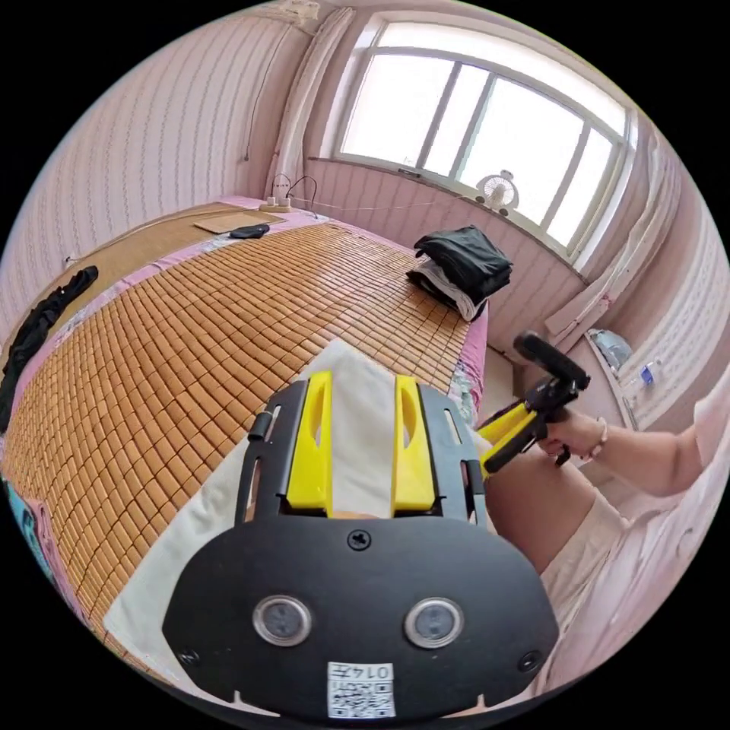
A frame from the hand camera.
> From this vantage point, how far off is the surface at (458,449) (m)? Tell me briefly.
The surface at (458,449) sits 0.078 m from the camera.
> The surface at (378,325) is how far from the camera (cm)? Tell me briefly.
Seen from the camera, the surface at (378,325) lies at a depth of 42.9 cm.
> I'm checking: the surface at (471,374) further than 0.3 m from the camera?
Yes.
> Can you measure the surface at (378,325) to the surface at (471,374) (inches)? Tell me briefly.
Measured point to point, the surface at (378,325) and the surface at (471,374) are 8.6 in apart.
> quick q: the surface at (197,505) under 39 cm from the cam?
Yes.
